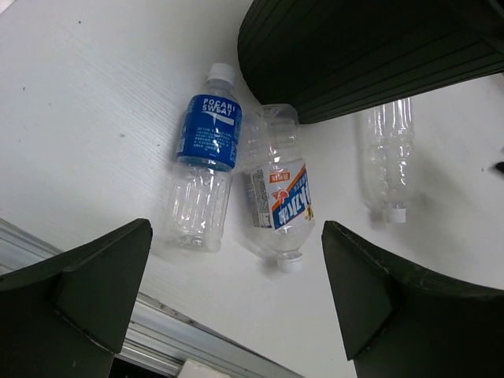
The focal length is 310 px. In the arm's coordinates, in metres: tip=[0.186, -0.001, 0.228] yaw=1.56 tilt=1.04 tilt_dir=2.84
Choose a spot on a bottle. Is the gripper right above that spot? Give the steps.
Bottle: at (198, 197)
Going straight down, the gripper lands at: (158, 221)
Offset right in the image ≈ 0.038 m
Offset up in the image ≈ 0.027 m
Image right, in the arm's axes = (cos(yaw), sin(yaw)) = (cos(1.56), sin(1.56)) = (0.011, 1.000)
Image up, in the arm's axes = (-sin(yaw), cos(yaw)) = (-1.000, 0.011)
Move = offset right × image right + offset up × image up = 0.038 × (0.011, 1.000) + 0.027 × (-1.000, 0.011) = (-0.027, 0.038) m
New position = tip + move = (0.186, -0.001) + (-0.027, 0.038) = (0.159, 0.037) m
Distance to move = √((-0.027)² + 0.038²) = 0.047 m
Lined up (within 0.02 m)? 0.047 ≥ 0.02, so no
